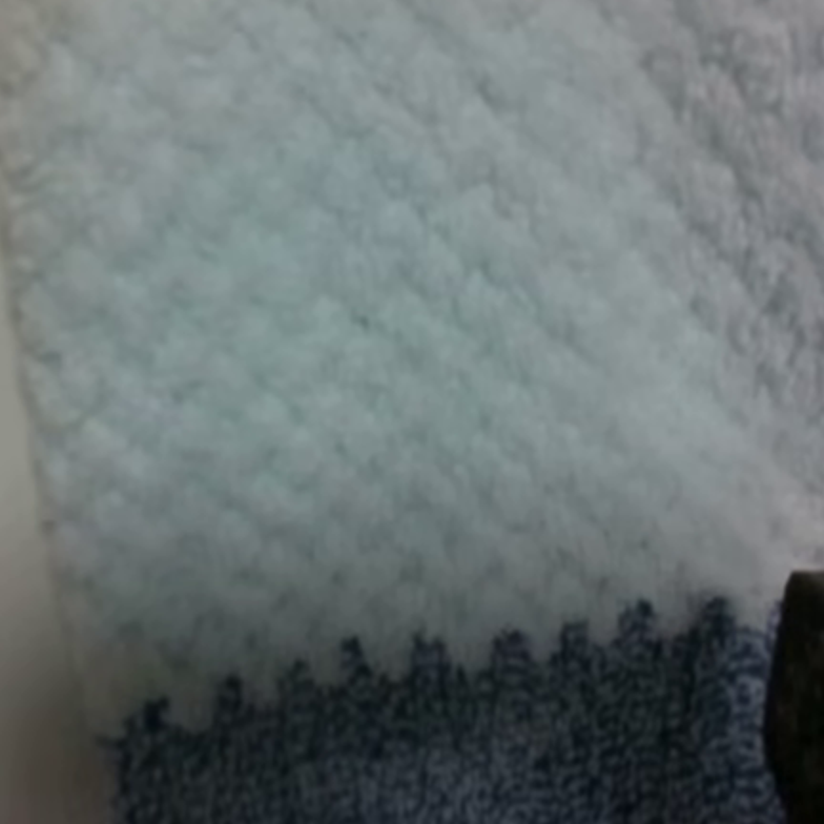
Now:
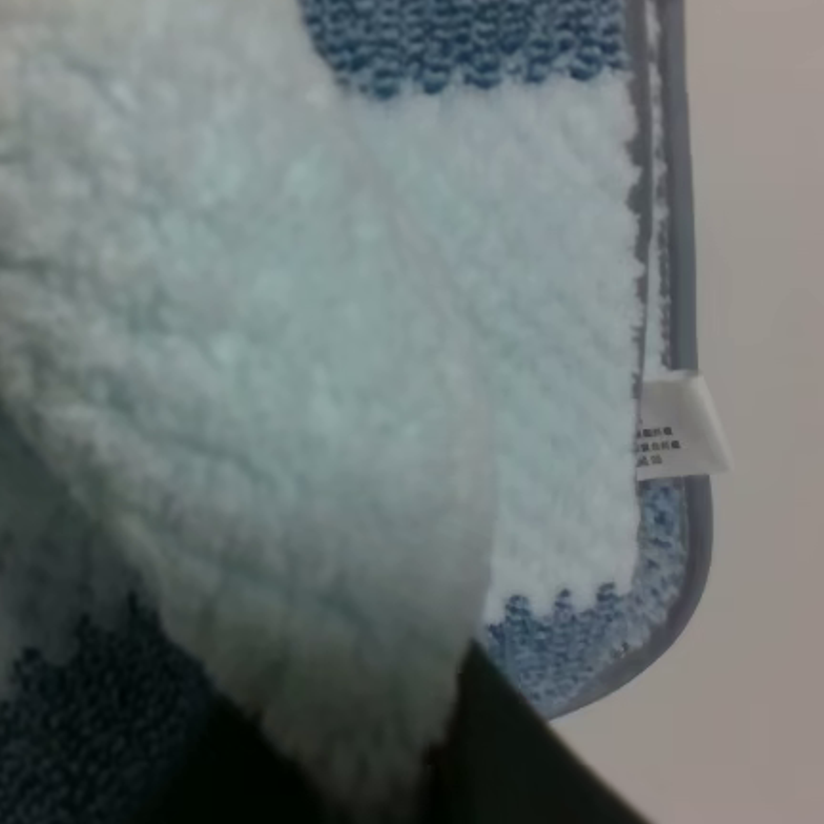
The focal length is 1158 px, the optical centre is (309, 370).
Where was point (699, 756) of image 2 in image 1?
out of view
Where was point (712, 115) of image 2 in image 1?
out of view
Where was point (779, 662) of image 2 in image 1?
out of view
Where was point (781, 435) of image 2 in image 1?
out of view
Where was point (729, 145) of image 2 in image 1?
out of view
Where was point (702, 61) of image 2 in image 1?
out of view
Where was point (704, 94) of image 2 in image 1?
out of view
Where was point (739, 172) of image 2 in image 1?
out of view
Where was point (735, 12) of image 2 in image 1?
out of view
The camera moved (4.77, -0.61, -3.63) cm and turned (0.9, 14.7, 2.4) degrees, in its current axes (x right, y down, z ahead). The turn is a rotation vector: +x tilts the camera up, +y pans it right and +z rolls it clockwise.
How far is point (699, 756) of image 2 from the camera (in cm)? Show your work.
Match in image 1: out of view, so can't triangulate
Estimated depth ≈ 25.2 cm
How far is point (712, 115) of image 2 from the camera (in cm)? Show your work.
Match in image 1: out of view, so can't triangulate
Estimated depth ≈ 19.7 cm
